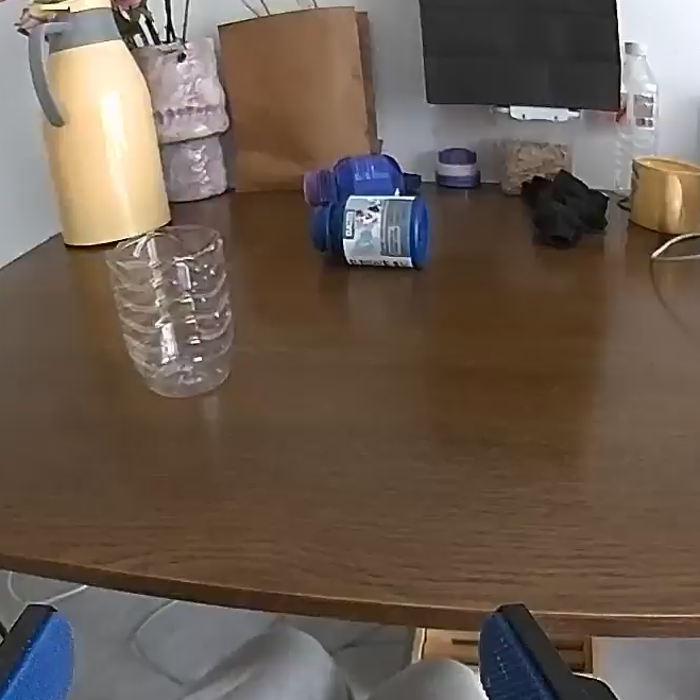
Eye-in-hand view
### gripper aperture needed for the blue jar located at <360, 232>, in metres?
around 0.061 m

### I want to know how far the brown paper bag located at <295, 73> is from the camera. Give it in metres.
around 0.789 m

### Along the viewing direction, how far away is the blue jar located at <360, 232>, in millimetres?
around 530 mm

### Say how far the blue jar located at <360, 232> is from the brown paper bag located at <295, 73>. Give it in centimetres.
around 41.3 cm

